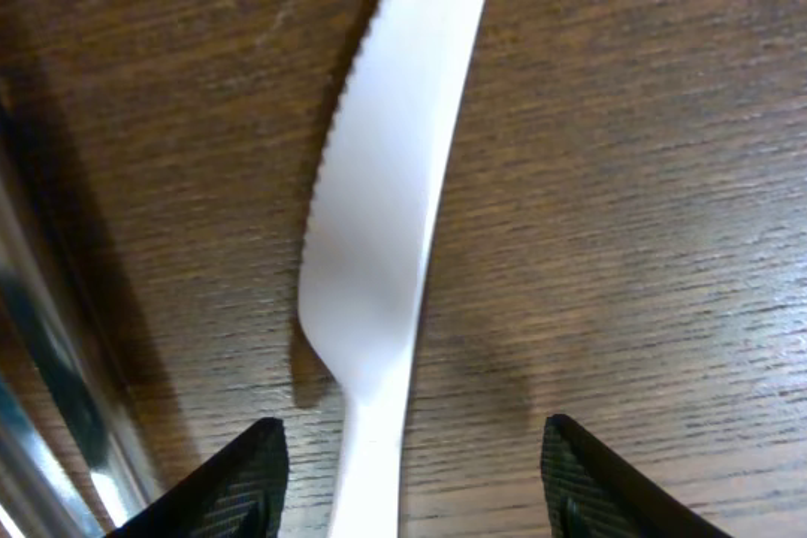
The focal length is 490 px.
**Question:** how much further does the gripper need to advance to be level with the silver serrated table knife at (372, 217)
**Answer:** 1.1 centimetres

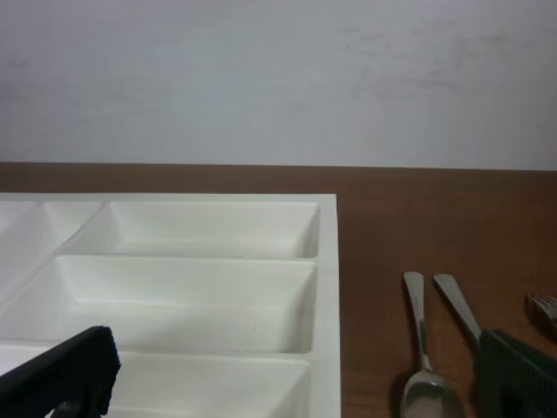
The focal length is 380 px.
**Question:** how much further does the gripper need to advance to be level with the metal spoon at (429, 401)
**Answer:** 10.9 centimetres

